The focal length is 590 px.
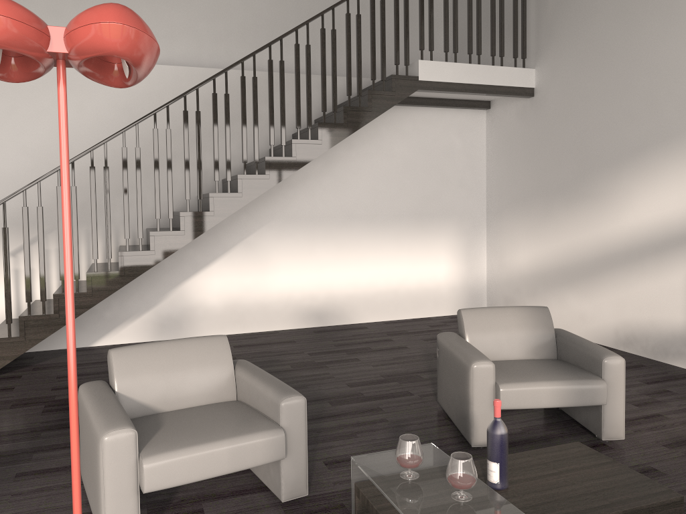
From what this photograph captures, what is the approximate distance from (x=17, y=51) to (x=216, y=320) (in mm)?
5949

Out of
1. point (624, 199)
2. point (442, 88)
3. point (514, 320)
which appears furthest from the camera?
point (442, 88)

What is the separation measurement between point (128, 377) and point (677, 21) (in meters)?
5.14

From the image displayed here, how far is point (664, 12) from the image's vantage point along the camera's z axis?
205 inches

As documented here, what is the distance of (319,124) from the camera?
601 cm

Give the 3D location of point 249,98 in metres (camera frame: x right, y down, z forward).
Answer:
(-1.06, -1.54, 6.75)

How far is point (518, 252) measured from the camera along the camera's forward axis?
7.25m

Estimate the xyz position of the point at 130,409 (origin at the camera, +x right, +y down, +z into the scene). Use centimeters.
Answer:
(-109, 90, 303)

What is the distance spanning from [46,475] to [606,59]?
581 centimetres

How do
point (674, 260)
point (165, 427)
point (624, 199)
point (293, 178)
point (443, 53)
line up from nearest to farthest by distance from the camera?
point (165, 427), point (674, 260), point (624, 199), point (293, 178), point (443, 53)

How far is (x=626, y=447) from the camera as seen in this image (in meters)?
3.49

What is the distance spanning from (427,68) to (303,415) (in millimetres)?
4557

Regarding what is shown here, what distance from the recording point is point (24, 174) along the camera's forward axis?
6004mm

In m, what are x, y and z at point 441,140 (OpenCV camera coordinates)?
(1.27, -1.20, 7.61)

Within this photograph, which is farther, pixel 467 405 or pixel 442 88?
pixel 442 88

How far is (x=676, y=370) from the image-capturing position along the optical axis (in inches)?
199

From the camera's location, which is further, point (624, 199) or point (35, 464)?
point (624, 199)

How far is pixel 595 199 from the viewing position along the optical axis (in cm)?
604

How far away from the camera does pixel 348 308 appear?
7258 mm

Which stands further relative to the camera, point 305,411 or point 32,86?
point 32,86

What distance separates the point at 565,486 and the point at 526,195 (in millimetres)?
4987

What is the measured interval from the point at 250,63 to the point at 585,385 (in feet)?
19.4

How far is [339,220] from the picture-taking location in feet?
23.6
